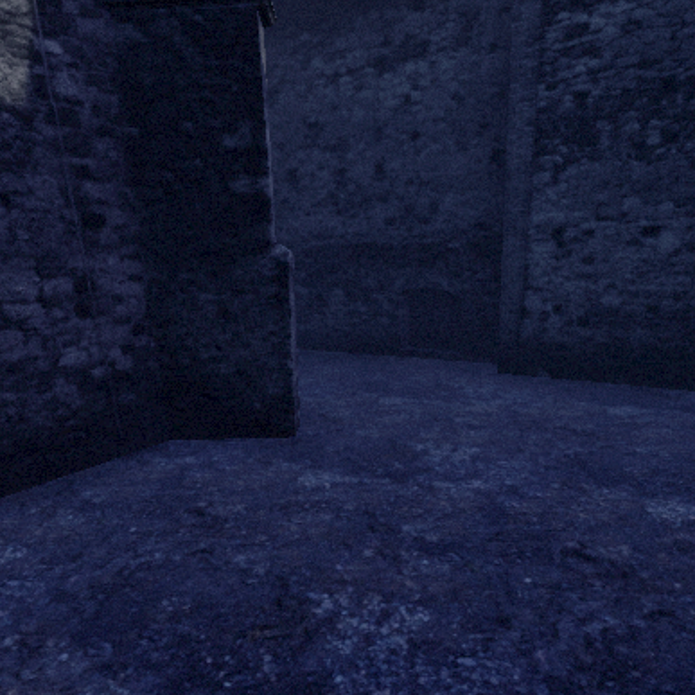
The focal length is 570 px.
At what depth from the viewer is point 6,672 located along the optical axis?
10.2ft

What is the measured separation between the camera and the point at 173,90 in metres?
6.75

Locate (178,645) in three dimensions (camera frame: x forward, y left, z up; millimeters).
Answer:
(3297, 1037, -1833)

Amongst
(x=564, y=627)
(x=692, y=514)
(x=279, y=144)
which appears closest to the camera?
(x=564, y=627)

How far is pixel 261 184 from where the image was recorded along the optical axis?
6874 millimetres

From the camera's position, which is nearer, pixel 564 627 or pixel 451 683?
pixel 451 683

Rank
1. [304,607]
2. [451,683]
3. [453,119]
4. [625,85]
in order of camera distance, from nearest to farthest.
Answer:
[451,683] < [304,607] < [625,85] < [453,119]

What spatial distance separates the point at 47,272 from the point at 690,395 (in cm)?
881

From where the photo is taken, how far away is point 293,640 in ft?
10.9

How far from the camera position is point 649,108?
8.96 metres

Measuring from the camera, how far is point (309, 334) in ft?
46.2

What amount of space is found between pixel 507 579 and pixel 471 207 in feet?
28.7

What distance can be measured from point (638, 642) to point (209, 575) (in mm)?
2915

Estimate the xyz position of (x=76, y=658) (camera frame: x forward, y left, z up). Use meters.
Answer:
(3.22, 1.63, -1.87)

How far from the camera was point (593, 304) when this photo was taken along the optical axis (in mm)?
9674

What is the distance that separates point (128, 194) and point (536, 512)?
219 inches

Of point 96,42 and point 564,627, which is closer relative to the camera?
point 564,627

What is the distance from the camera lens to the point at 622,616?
3414 millimetres

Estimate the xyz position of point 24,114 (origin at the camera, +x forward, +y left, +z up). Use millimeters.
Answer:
(5939, 3085, 2165)

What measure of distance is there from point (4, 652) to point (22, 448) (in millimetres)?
2988

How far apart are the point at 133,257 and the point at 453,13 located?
7677 millimetres

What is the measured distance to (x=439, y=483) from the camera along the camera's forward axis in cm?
565
